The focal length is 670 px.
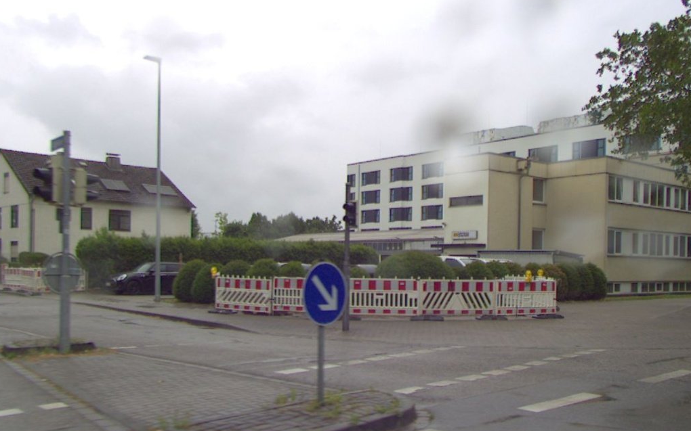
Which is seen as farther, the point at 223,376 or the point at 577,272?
the point at 577,272

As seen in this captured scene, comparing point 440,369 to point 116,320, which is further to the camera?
point 116,320

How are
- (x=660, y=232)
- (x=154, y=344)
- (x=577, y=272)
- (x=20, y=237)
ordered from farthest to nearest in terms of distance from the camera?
(x=20, y=237) → (x=660, y=232) → (x=577, y=272) → (x=154, y=344)

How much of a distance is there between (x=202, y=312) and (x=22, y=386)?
1103cm

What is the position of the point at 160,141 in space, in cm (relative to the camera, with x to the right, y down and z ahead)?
(-679, -260, 2493)

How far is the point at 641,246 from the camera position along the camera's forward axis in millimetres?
37888

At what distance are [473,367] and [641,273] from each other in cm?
3131

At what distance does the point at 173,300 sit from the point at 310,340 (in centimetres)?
1187

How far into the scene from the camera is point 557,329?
15.7 m

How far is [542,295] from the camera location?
20298mm

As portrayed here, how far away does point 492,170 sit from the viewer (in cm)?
3532

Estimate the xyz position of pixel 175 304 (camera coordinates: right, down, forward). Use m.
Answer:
(-5.64, 2.84, 22.10)

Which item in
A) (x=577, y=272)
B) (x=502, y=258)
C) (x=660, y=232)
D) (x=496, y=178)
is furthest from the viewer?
(x=660, y=232)

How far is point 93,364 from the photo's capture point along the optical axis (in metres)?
9.41

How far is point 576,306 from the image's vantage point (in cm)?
2233

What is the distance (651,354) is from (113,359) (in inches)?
354

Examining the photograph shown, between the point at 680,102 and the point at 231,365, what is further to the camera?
the point at 680,102

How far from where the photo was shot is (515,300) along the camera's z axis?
22672 millimetres

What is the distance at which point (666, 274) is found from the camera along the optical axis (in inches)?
1545

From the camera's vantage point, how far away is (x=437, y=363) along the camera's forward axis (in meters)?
10.2

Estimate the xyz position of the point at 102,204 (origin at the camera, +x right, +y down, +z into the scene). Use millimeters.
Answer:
(-19729, -830, 54777)

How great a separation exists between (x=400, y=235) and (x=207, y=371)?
206 ft

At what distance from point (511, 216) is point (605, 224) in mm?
4834
